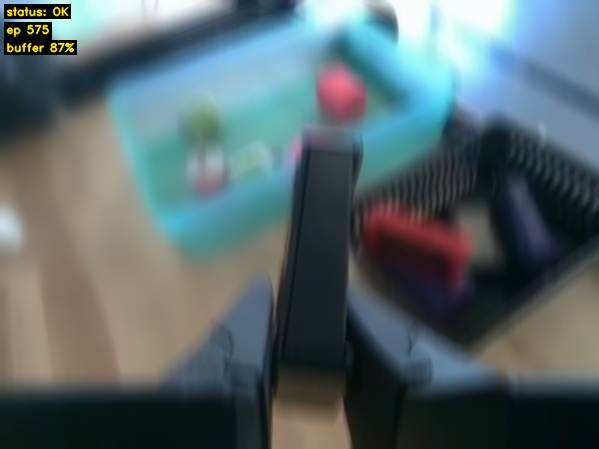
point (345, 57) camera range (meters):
0.465
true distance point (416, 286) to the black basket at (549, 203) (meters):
0.116
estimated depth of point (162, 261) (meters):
0.324
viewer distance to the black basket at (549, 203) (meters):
0.297
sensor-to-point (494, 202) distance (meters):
0.310
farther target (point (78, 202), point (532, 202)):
point (78, 202)
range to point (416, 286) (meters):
0.269
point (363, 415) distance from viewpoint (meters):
0.076
